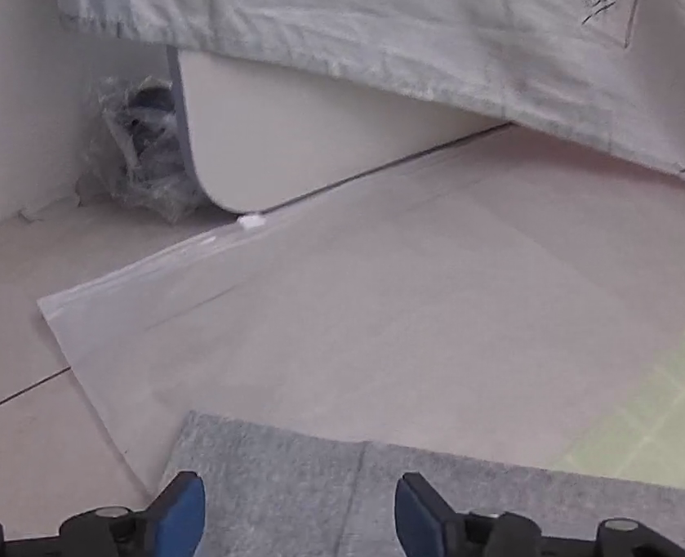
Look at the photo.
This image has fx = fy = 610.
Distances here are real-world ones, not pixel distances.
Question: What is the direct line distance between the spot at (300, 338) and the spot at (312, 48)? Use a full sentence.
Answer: The straight-line distance between the spot at (300, 338) and the spot at (312, 48) is 17.8 centimeters.

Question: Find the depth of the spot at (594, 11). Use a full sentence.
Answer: The estimated depth of the spot at (594, 11) from the camera is 43.8 centimeters.

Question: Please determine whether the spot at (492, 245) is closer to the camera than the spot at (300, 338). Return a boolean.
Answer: False

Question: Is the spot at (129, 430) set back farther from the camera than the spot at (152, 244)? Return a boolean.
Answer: False

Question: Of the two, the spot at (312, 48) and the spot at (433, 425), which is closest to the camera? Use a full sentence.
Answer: From the camera's viewpoint, the closer of the spot at (312, 48) and the spot at (433, 425) is the spot at (433, 425).

